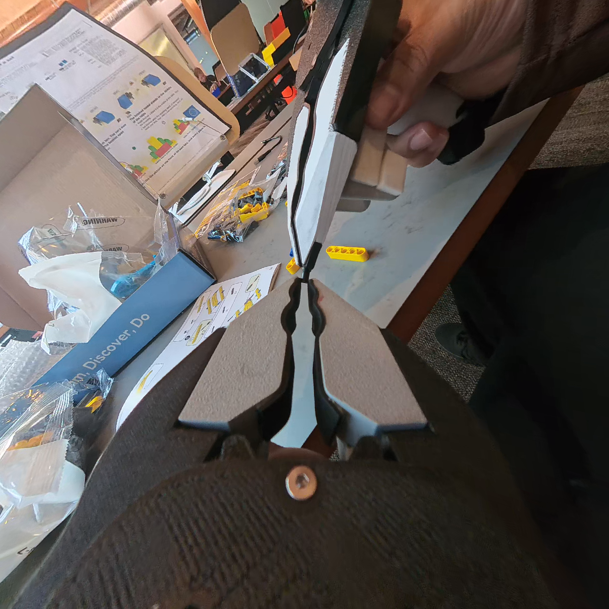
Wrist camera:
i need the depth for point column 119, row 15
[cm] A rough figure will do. I'd say 486 cm.
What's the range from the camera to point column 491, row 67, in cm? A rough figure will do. Roughly 14 cm from the viewpoint.
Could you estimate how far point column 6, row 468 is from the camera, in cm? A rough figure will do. 18 cm or so.
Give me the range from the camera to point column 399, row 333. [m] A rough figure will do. Approximately 0.16 m.
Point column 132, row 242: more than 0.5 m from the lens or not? no
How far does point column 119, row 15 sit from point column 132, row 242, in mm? 7779 mm or so.
